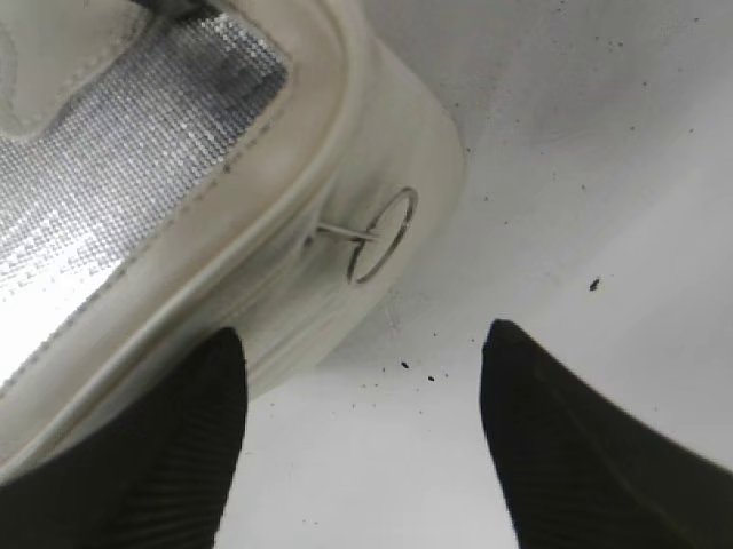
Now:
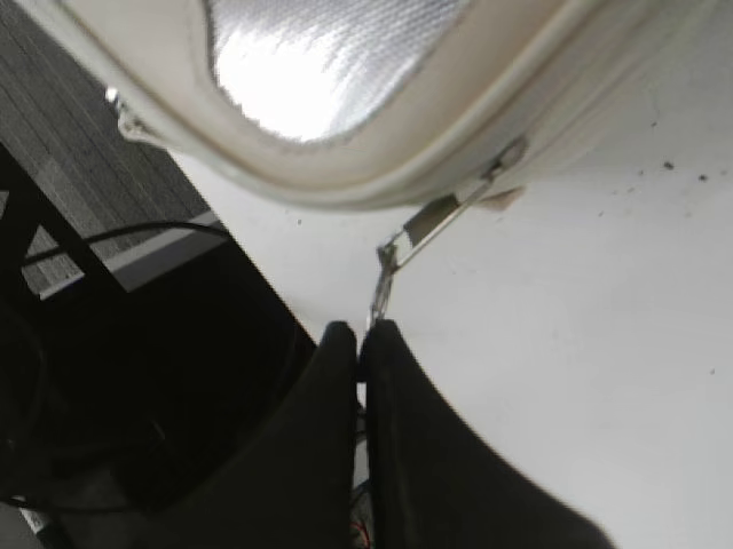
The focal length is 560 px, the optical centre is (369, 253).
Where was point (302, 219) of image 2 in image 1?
hidden
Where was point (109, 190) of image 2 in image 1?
hidden
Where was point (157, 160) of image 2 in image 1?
hidden
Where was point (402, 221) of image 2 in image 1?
hidden
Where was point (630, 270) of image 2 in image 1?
[380, 459]
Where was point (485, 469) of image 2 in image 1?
on the gripper
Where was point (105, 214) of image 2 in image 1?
hidden
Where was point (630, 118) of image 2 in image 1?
[372, 321]
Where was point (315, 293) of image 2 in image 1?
hidden
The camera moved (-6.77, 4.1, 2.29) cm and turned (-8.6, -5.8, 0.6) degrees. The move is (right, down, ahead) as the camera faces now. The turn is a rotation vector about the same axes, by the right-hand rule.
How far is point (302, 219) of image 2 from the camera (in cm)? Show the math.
In image 1: hidden, so can't triangulate
Depth by eye ≈ 26.5 cm
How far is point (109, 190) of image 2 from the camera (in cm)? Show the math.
In image 1: hidden, so can't triangulate
Depth by eye ≈ 140.9 cm
